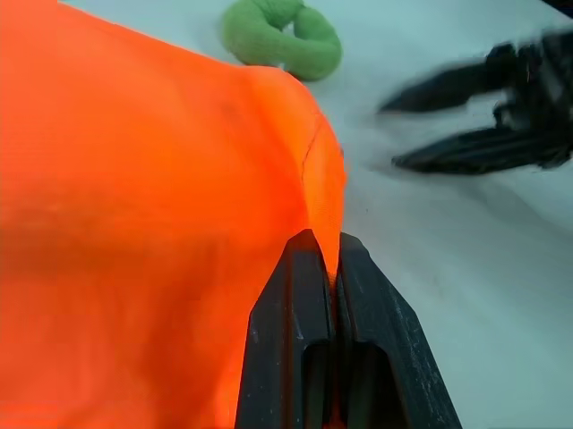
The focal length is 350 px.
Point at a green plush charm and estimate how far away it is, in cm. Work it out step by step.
Location: (253, 22)
Edge pixels: (223, 40), (338, 40)
Size in pixels = 338 - 223 = 115 px
Actual size ~ 7.4 cm
Distance = focal length * actual size / size in pixels = 350 * 7.4 / 115 = 22.5 cm
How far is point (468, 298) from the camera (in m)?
0.175
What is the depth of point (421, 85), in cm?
20.0
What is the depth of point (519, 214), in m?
0.225
